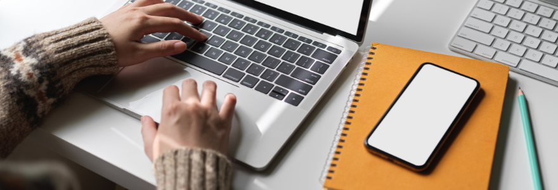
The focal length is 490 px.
Operator: How far back from the lens is the spacebar key @ (201,62)?
Robot: Roughly 59.4 cm.
Operator: Let me know whether the smartphone @ (421,116) exceeds 17 cm in width. True or false?
Robot: False.
Operator: Please estimate the real-world length of the laptop trackpad @ (153,83), taking its longest visible dimension.
Robot: Roughly 16.3 cm.
